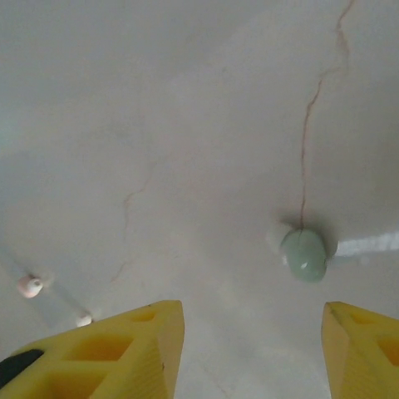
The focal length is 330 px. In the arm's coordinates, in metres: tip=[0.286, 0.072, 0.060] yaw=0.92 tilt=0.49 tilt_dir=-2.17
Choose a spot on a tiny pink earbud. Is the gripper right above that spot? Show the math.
Tiny pink earbud: at (30, 285)
Spot straight below the gripper: (300, 247)
Offset right in the picture ≈ -0.255 m
Offset up in the picture ≈ -0.136 m
Picture right, in the arm's axes = (cos(yaw), sin(yaw)) = (cos(0.92), sin(0.92)) = (0.606, 0.796)
Picture up, in the arm's axes = (-sin(yaw), cos(yaw)) = (-0.796, 0.606)
Move = offset right × picture right + offset up × picture up = -0.255 × (0.606, 0.796) + (-0.136) × (-0.796, 0.606) = (-0.046, -0.285) m
Target = tip + move = (0.286, 0.072) + (-0.046, -0.285) = (0.240, -0.213) m
Distance to move = √((-0.046)² + (-0.285)²) = 0.289 m
Lined up (within 0.02 m)? 0.289 ≥ 0.02, so no
